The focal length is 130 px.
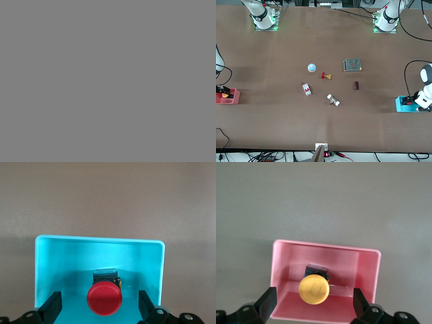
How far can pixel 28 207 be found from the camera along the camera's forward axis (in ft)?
0.690

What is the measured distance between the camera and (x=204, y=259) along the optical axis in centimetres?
21.8

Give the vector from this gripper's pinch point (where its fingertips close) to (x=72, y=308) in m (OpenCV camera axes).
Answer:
(-0.041, 0.029, 0.021)

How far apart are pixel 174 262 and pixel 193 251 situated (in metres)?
0.036

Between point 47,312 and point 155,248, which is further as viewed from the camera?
point 155,248

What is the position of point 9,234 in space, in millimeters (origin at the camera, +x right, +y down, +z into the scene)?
(-163, -15, 212)

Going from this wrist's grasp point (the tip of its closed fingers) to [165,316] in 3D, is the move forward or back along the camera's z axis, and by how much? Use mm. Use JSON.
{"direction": "back", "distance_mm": 66}

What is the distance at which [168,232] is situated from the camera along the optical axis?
0.214 m

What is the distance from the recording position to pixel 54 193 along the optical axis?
0.687 ft

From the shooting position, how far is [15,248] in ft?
0.701

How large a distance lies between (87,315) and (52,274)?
0.073 m

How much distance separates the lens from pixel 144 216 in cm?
21.2

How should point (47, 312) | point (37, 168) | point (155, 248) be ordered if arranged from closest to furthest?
point (47, 312)
point (155, 248)
point (37, 168)

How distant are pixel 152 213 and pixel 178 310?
171 millimetres

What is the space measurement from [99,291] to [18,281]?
0.162m

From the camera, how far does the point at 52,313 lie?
12.7 cm

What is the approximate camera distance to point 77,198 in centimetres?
21.0

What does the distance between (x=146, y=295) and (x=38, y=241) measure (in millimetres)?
129

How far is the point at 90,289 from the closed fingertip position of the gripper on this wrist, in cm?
2.9

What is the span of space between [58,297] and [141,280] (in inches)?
5.05

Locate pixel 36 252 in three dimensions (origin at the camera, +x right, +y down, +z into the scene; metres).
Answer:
(-0.080, 0.009, 0.142)

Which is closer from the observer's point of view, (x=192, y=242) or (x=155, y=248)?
(x=155, y=248)

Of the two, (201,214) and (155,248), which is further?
(201,214)

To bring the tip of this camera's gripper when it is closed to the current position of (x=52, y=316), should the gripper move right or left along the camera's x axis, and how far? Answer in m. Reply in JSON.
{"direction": "left", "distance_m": 0.045}

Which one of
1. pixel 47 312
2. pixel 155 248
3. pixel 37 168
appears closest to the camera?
pixel 47 312

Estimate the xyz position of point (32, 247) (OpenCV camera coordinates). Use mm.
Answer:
(-126, 5, 214)

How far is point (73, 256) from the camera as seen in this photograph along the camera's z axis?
0.214 metres
